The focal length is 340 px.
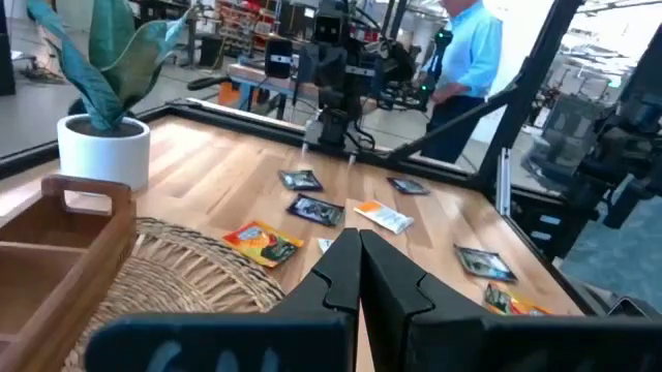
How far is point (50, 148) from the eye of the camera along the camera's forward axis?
0.440 meters

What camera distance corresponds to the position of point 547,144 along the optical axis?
8.142 feet

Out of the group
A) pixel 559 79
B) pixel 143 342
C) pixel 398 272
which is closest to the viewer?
pixel 143 342

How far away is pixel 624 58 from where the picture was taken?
2897 millimetres

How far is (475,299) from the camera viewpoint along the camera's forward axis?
0.372m

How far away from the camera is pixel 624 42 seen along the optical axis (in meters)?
2.881

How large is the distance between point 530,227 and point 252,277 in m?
0.614

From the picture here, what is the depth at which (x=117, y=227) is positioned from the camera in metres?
0.274

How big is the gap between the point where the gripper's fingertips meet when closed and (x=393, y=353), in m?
0.043

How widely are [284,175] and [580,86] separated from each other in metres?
3.508

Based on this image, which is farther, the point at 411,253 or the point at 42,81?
the point at 42,81

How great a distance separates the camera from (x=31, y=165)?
410 mm

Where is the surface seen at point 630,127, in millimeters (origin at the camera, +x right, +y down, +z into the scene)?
(571, -118, 636)

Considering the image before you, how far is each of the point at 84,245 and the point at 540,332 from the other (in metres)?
0.362

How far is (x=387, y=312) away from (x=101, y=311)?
270mm

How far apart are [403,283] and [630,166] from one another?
80.1cm

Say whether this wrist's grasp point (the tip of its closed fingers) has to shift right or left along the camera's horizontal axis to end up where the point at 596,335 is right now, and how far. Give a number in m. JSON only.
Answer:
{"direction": "right", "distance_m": 0.018}

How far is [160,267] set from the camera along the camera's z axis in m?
0.306

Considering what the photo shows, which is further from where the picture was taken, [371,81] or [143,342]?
[371,81]

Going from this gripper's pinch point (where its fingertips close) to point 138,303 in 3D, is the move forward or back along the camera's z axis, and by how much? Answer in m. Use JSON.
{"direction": "forward", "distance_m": 0.157}

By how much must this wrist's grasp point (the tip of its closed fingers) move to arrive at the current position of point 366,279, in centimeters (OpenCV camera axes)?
(-0.1, 0.5, -2.2)

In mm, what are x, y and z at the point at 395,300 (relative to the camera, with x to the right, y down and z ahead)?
(12, 22, 67)

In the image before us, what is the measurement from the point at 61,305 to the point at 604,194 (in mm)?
890

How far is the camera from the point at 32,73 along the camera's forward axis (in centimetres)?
323.5

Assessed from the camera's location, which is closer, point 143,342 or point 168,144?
point 143,342

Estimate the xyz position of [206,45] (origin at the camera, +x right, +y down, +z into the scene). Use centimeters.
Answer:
(-139.6, -157.8, 366.9)

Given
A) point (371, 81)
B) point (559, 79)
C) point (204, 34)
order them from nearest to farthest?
1. point (371, 81)
2. point (559, 79)
3. point (204, 34)
